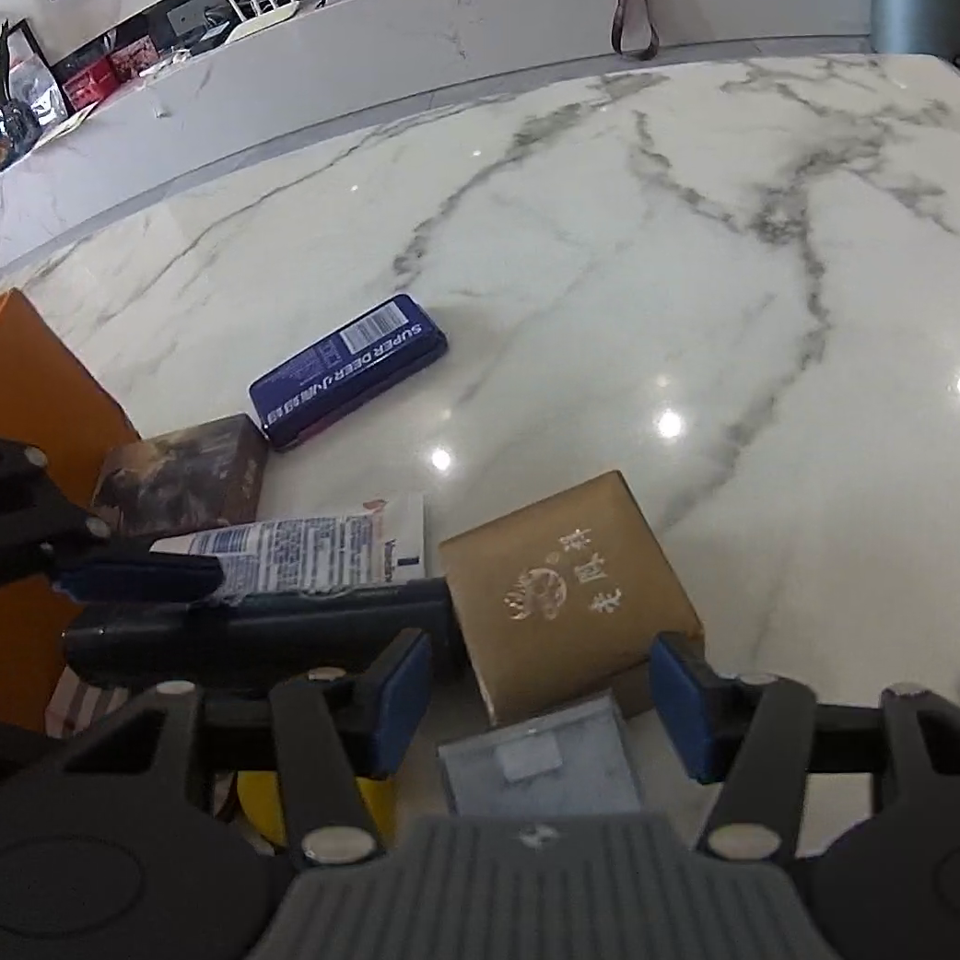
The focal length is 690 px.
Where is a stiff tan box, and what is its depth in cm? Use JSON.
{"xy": [567, 586], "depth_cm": 17.7}
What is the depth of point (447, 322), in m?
0.316
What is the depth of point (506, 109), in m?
0.446
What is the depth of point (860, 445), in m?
0.232
